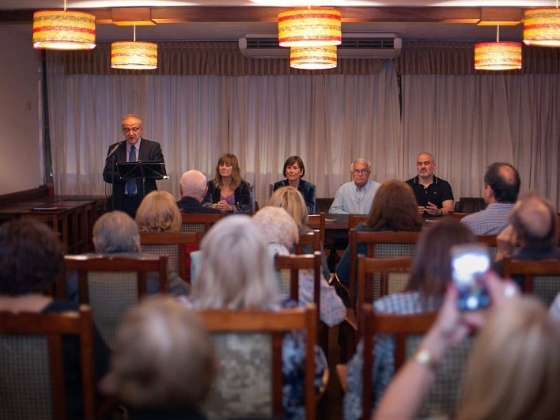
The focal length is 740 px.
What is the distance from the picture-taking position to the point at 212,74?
30.4 ft

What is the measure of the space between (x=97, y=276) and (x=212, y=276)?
1.00m

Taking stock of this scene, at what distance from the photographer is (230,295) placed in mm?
2130

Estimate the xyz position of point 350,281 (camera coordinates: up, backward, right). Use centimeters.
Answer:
(-38, -391, 38)

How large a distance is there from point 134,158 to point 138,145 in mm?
125

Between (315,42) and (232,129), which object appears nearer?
(315,42)

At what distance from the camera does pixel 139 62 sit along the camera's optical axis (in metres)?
6.38

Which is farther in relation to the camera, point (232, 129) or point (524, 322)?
point (232, 129)

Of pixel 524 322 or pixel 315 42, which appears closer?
pixel 524 322

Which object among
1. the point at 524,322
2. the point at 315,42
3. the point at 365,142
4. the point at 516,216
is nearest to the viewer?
the point at 524,322

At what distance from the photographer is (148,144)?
265 inches

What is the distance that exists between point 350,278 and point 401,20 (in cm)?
317

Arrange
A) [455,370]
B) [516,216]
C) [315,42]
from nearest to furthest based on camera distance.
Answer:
[455,370] < [516,216] < [315,42]

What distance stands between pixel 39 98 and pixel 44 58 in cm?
51

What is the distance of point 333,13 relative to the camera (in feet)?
15.3

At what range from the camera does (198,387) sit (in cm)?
140

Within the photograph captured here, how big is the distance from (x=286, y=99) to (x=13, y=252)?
7.12 metres

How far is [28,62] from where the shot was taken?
8.74m

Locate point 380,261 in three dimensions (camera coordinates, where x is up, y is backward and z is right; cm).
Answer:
(-21, -304, 41)

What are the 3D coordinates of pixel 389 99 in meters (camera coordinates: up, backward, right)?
(1.38, -9.15, 1.36)

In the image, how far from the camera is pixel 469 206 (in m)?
8.90

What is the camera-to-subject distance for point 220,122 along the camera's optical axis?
30.5 ft

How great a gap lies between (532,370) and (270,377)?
94cm
